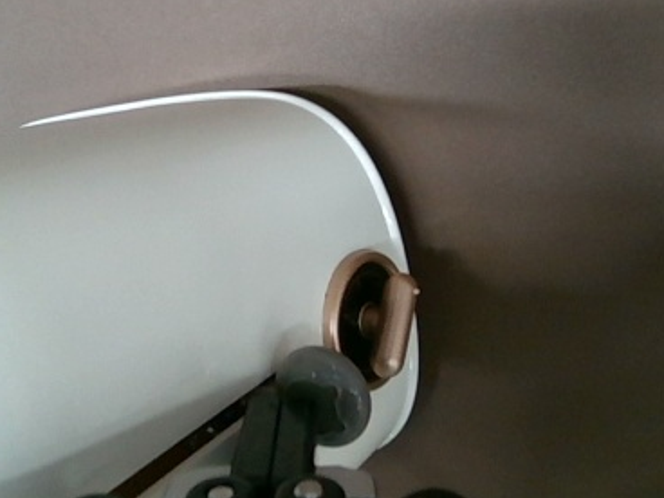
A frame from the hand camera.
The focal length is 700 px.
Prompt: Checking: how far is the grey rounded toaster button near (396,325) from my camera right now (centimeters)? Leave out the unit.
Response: 19.6

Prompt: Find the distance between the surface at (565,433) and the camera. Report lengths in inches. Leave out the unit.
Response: 8.8

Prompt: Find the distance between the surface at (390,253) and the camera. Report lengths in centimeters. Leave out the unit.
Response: 21.2

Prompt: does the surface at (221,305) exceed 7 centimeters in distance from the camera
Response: yes

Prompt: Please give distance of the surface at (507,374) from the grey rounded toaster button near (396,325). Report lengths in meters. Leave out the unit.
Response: 0.053

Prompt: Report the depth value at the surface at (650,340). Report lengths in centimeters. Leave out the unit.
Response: 19.6

